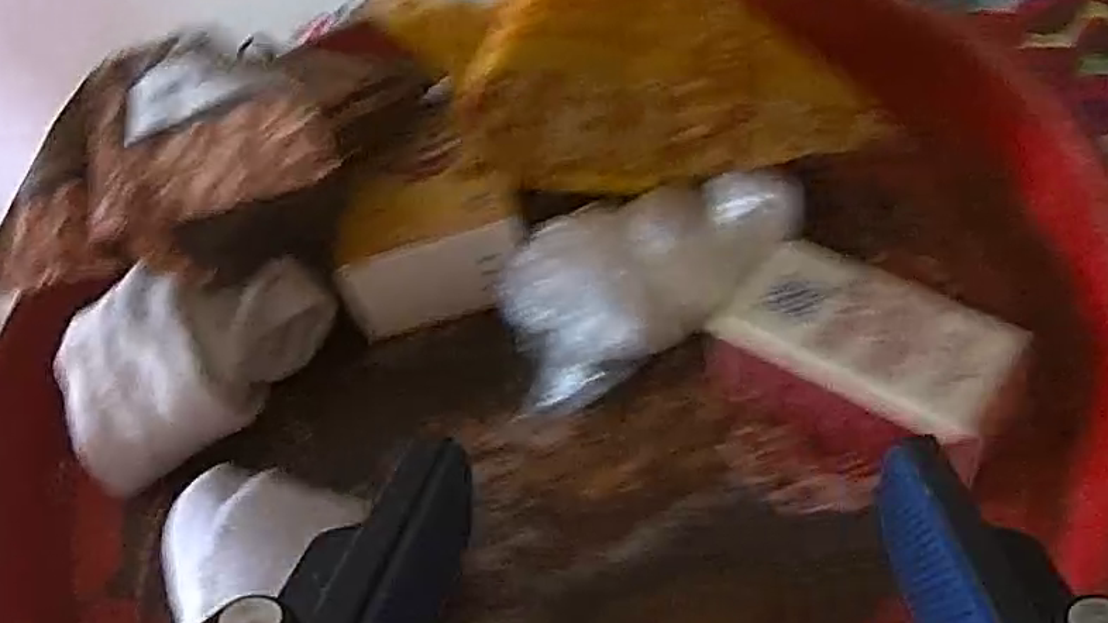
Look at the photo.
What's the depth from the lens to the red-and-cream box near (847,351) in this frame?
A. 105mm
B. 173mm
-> B
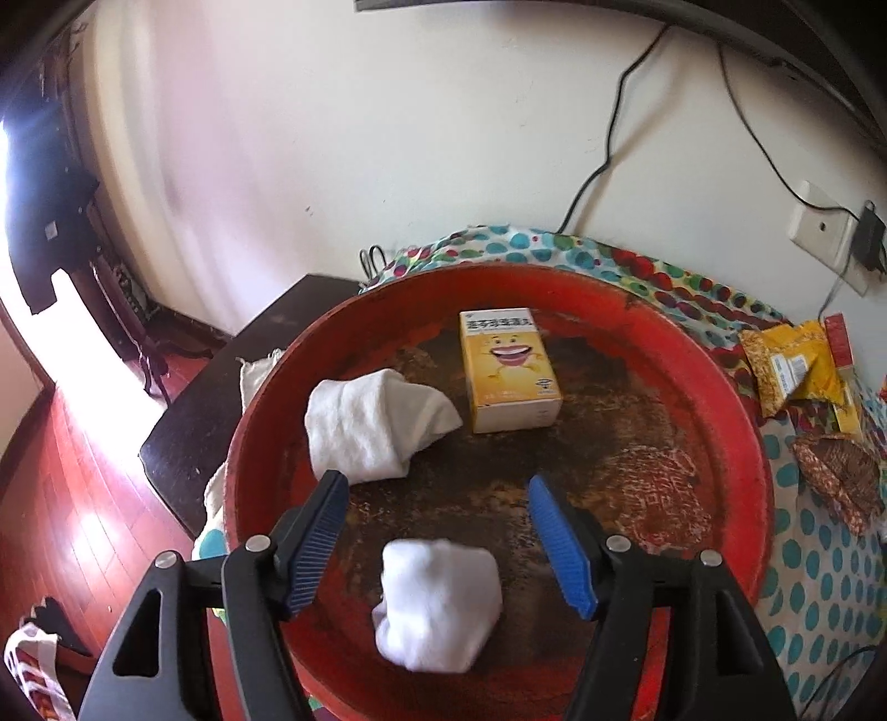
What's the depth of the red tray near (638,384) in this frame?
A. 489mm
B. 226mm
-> B
